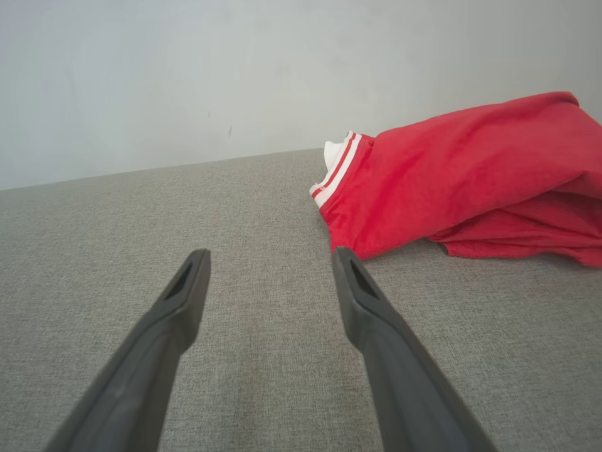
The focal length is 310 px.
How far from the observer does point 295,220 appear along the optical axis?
263mm

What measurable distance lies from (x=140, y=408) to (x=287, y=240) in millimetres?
188

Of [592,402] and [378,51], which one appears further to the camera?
[378,51]

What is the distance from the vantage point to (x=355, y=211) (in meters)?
0.22

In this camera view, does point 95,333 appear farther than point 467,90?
No

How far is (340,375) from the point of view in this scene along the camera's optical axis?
15.7 centimetres

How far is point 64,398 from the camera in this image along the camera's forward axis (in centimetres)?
15.3

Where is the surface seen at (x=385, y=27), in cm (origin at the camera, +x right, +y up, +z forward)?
(12.5, 29.4, 45.8)

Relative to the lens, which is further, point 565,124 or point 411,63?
point 411,63

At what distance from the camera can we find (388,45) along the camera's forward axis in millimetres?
471

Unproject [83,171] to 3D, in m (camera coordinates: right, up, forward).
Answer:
(-0.419, 0.106, 0.562)

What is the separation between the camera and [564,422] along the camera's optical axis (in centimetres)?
14.2

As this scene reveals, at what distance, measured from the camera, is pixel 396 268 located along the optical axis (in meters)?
0.21

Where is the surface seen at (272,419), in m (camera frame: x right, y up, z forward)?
(-0.013, -0.088, 0.140)

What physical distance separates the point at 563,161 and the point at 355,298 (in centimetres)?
17.3

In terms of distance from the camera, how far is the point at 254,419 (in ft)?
0.46

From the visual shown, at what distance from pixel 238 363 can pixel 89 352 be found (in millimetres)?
94

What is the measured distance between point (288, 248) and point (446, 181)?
4.59 inches

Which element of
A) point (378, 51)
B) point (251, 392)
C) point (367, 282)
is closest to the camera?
point (367, 282)

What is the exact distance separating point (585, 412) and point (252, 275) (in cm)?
18.9

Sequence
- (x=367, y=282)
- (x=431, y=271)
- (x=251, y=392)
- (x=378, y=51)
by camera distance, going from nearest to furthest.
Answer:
(x=367, y=282) → (x=251, y=392) → (x=431, y=271) → (x=378, y=51)

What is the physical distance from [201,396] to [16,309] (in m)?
0.17

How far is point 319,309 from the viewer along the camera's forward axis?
19.0cm
